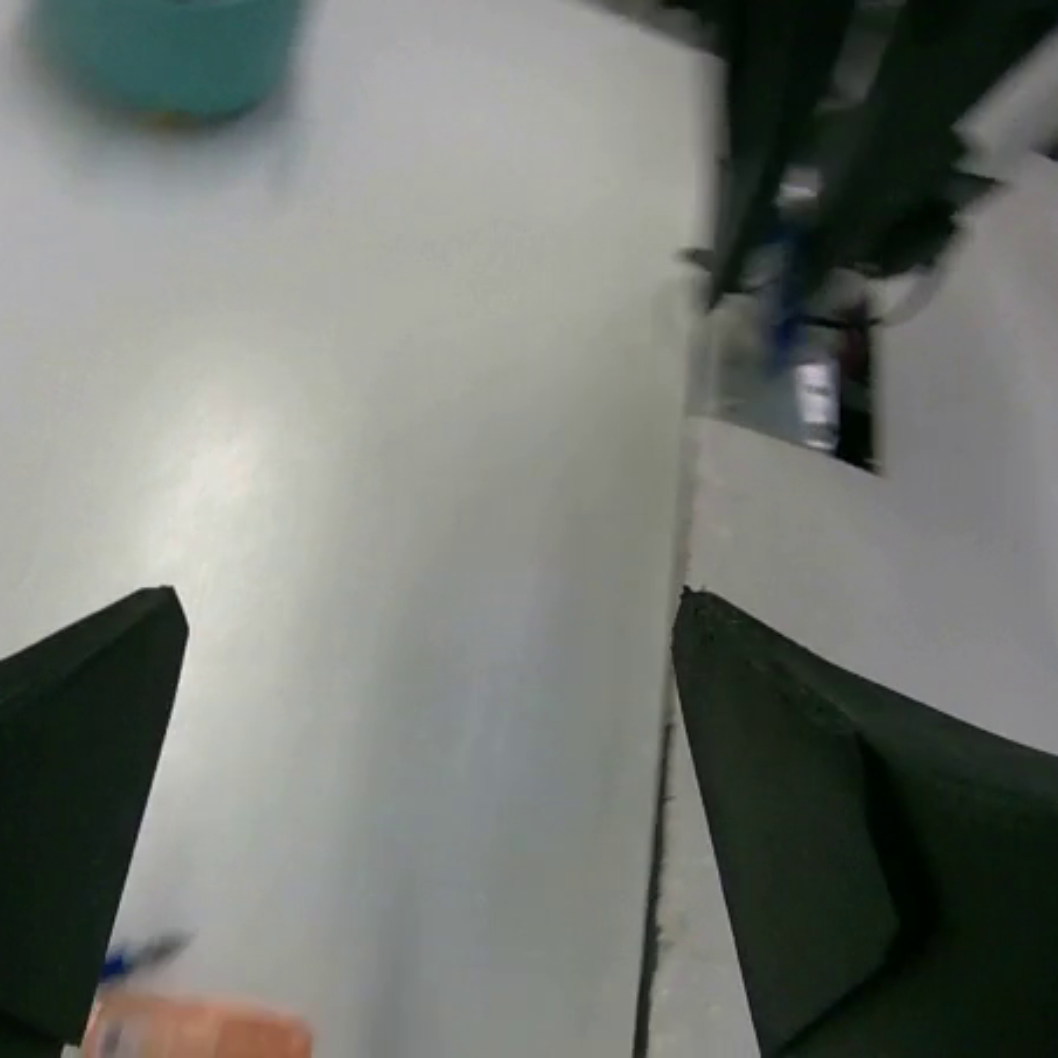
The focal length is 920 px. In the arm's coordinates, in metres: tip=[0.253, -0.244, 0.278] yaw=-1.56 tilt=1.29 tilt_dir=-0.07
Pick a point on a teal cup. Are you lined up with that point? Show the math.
Teal cup: pixel (200, 52)
Spot straight below the gripper: (283, 791)
Gap right in the picture ≈ -0.067 m
Gap up in the picture ≈ 0.338 m
Picture right, in the arm's axes = (cos(yaw), sin(yaw)) = (cos(-1.56), sin(-1.56)) = (0.011, -1.000)
Picture up, in the arm's axes = (-sin(yaw), cos(yaw)) = (1.000, 0.011)
Move = gap right · picture right + gap up · picture up = -0.067 · (0.011, -1.000) + 0.338 · (1.000, 0.011) = (0.337, 0.071) m
New position = tip + move = (0.253, -0.244) + (0.337, 0.071) = (0.590, -0.173) m
Distance to move = √(0.337² + 0.071²) = 0.344 m
Lined up (within 0.02 m)? 0.344 ≥ 0.02, so no
